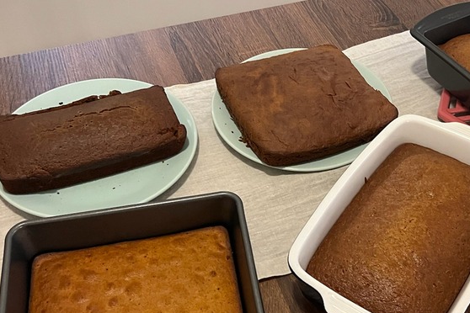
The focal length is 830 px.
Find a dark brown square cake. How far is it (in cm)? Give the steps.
Position in the image: (301, 105)
Opposite edges: (222, 98), (396, 112)
Size in pixels = √((396 - 222)² + (112 - 98)²) = 175 px
Real size ≈ 23.2 cm
Depth = focal length · real size / size in pixels = 830 · 23.2 / 175 = 110.0 cm
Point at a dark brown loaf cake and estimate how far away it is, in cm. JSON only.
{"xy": [411, 236], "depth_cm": 92.6}
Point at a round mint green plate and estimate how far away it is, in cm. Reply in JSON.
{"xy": [105, 186], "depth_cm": 105.7}
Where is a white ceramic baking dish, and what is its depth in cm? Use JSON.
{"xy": [355, 179], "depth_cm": 98.2}
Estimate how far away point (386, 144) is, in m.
1.019
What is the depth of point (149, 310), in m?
0.854
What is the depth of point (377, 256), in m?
0.912
